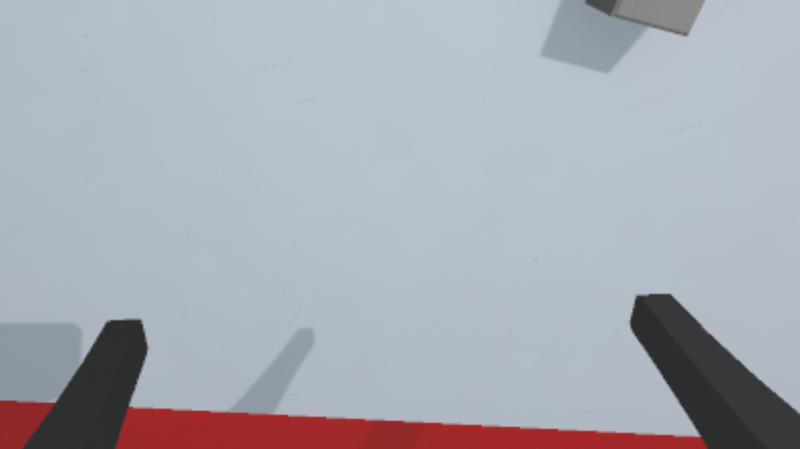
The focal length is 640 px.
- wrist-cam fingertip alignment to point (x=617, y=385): right: 5.1 inches and down: 5.6 inches
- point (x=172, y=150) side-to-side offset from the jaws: left: 2.9 inches
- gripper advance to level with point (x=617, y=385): 5.1 inches
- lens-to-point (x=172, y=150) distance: 9.9 inches
